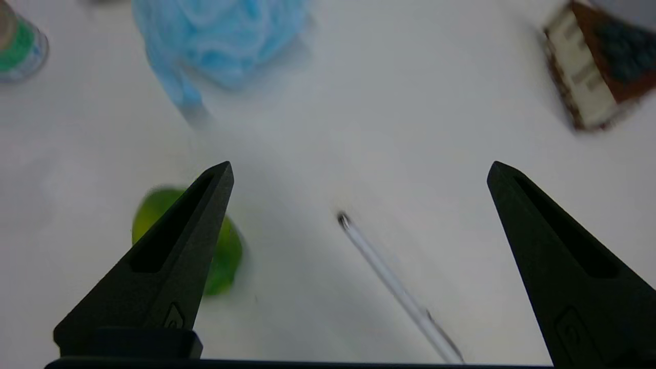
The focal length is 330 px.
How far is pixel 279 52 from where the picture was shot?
318mm

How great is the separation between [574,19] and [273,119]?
10.55 inches

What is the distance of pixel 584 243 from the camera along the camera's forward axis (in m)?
0.086

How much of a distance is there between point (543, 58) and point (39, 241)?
47.3 centimetres

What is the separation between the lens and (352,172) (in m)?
0.288

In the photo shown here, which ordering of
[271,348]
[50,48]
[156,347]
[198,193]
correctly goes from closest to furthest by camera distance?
1. [156,347]
2. [198,193]
3. [271,348]
4. [50,48]

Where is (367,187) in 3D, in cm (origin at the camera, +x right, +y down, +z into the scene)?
(3.1, -0.1, 28.4)

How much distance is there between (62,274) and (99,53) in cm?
20.5

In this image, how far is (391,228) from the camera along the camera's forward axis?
0.274 meters

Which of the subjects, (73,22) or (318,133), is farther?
(73,22)

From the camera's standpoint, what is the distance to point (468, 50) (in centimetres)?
32.2

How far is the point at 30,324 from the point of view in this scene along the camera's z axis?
0.821 feet

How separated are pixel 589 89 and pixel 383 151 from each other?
0.174m

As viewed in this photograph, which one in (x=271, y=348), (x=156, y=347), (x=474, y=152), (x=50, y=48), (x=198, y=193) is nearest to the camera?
(x=156, y=347)

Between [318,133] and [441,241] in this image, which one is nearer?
[441,241]

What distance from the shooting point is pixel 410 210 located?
27.8cm

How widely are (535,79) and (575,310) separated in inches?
11.81

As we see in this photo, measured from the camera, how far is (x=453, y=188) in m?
0.283

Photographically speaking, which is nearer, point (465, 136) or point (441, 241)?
point (441, 241)

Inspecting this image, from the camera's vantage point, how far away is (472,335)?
250 mm

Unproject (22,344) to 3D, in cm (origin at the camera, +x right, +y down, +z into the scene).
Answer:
(-22.9, 11.5, 24.6)

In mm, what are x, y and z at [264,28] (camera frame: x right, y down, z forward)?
(-56, -137, 284)

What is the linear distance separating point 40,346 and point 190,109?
21.6 cm
